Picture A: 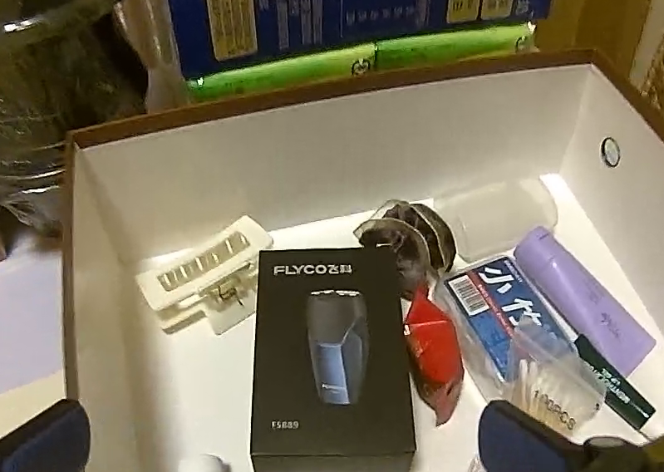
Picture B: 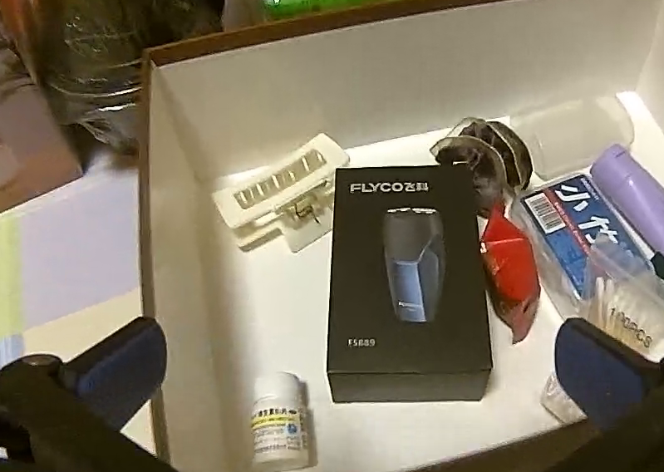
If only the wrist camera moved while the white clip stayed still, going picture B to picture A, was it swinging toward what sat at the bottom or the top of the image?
the top
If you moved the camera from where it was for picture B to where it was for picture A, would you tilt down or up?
up
